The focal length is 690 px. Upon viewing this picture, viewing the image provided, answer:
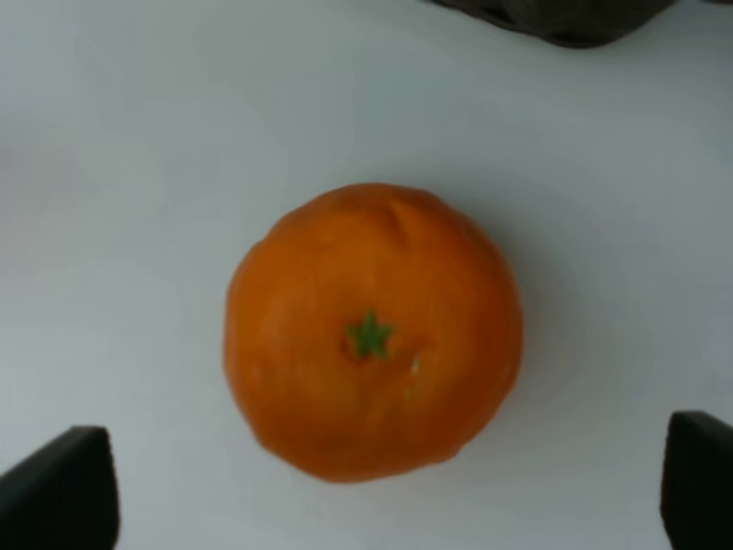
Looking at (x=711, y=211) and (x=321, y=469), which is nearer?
(x=321, y=469)

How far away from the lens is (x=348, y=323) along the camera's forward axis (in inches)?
5.96

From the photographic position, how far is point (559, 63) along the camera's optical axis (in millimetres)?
211

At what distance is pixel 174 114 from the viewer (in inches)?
8.71

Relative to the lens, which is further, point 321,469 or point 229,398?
point 229,398

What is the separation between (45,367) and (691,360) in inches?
7.58

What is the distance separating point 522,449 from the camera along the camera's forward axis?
0.20 metres

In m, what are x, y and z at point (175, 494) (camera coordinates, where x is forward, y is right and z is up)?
(0.208, -0.057, -0.064)

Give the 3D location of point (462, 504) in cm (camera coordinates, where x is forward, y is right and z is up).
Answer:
(19.8, 2.8, -6.4)

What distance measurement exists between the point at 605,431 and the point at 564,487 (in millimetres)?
20

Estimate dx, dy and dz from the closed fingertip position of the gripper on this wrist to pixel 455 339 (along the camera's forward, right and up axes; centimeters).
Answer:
(3.1, 1.5, 1.8)

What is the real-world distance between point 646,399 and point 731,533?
102mm

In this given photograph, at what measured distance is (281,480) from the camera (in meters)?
0.21

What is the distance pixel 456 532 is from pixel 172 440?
0.09m

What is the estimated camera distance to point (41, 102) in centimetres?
22.5

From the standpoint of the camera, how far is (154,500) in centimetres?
20.9

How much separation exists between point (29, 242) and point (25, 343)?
3.2cm

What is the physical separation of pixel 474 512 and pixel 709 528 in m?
0.10

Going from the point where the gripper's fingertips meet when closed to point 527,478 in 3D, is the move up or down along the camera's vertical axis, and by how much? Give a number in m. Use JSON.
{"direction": "down", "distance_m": 0.026}

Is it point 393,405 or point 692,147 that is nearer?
point 393,405

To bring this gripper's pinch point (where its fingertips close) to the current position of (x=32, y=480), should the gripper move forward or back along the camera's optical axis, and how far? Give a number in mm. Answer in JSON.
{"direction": "back", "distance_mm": 24}

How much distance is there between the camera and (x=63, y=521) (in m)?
0.10

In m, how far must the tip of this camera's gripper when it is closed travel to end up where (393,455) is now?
0.03

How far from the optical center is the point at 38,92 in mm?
226

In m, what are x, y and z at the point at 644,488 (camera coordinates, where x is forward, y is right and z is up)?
(0.195, 0.078, -0.058)
